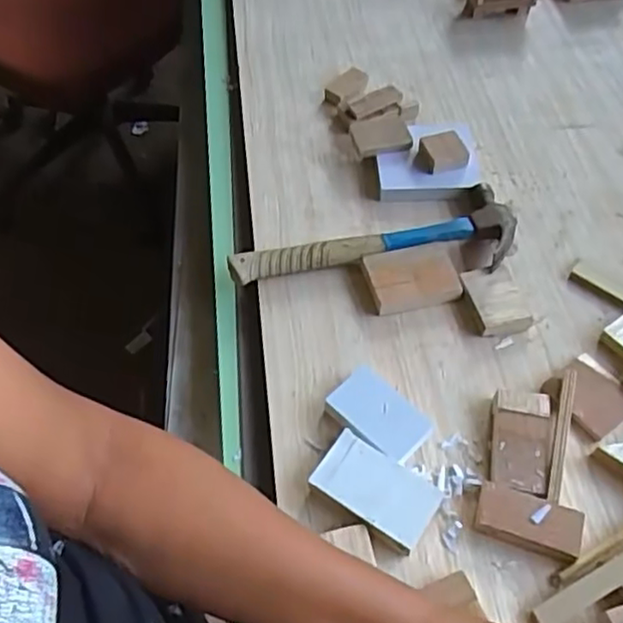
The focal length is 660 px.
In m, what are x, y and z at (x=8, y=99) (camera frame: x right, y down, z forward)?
(-0.795, -0.555, 1.731)

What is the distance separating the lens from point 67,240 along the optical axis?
5.391ft

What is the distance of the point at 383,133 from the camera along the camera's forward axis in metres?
0.734

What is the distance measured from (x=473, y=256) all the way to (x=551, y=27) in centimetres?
46.1

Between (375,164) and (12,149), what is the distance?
4.327 feet

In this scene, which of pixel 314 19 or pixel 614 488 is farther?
pixel 314 19

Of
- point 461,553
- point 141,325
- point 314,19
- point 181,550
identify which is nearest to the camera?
point 181,550

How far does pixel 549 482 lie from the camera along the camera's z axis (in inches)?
20.19

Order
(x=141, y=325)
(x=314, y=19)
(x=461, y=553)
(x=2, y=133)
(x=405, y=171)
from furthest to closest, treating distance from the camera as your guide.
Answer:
1. (x=2, y=133)
2. (x=141, y=325)
3. (x=314, y=19)
4. (x=405, y=171)
5. (x=461, y=553)

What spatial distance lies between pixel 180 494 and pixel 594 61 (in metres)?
0.812

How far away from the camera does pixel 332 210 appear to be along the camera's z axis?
703 mm

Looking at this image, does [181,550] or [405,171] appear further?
[405,171]

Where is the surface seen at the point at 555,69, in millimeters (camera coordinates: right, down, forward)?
(316, -313, 849)

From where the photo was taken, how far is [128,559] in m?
0.333

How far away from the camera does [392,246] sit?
0.654m

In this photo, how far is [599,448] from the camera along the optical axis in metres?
0.537

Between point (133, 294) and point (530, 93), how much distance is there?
1023 millimetres

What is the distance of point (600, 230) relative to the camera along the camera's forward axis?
69.3 centimetres

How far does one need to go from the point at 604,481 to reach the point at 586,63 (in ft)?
1.916

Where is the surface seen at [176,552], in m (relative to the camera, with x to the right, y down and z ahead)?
(-0.066, 0.118, 0.329)

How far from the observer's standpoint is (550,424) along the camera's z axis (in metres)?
0.547

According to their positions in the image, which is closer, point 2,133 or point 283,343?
point 283,343

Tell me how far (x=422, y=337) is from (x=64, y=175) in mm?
1315
